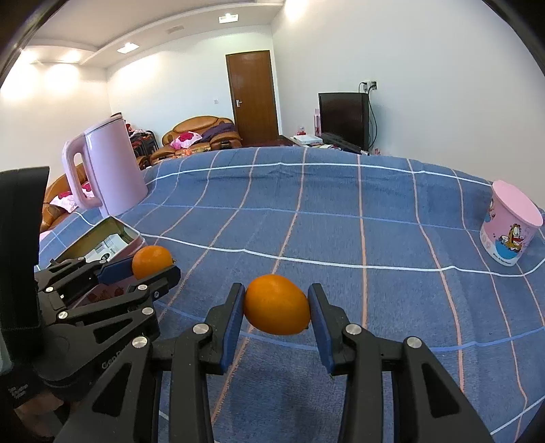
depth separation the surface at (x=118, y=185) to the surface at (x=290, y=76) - 235.6 cm
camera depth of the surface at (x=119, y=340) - 7.0 cm
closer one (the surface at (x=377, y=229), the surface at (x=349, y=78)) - the surface at (x=377, y=229)
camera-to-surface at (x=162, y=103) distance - 309.4 cm
